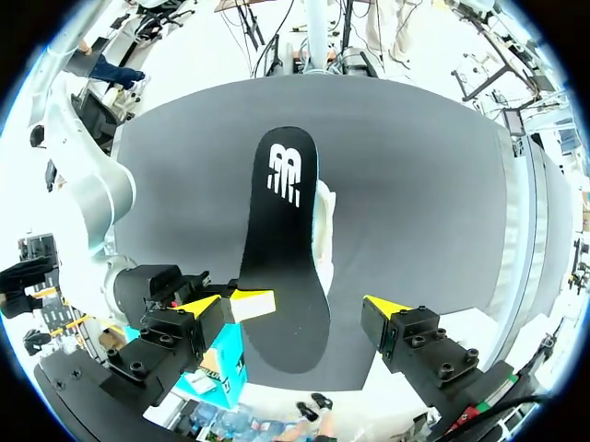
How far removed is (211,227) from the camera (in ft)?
1.57

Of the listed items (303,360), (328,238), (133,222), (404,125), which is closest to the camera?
(303,360)

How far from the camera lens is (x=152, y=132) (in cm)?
49.0

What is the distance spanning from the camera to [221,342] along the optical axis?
371 mm

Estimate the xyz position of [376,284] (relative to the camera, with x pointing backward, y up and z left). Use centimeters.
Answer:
(-43.6, -14.4, -20.5)

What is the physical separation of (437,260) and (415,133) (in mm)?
340

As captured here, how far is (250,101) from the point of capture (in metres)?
0.44

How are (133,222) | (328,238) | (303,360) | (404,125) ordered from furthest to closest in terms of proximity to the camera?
(133,222) > (404,125) > (328,238) > (303,360)

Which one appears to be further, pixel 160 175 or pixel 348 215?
pixel 160 175

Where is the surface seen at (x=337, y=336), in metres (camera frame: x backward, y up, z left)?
(-0.458, -0.301, -0.120)

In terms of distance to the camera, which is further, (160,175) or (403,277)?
(160,175)

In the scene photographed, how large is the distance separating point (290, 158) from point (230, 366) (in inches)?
20.36

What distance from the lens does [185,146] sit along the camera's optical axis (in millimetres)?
475

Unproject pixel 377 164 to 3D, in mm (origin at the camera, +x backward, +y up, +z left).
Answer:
(-415, 145, -199)

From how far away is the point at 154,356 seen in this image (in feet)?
0.13

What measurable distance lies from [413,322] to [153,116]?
825 millimetres

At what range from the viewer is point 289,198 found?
0.539 feet

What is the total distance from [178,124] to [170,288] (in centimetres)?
54.9

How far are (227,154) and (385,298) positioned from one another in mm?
553

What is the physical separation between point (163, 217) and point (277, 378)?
626mm

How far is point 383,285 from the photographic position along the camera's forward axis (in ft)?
1.42

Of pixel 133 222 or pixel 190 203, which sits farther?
pixel 133 222

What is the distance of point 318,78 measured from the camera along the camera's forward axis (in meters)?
0.41
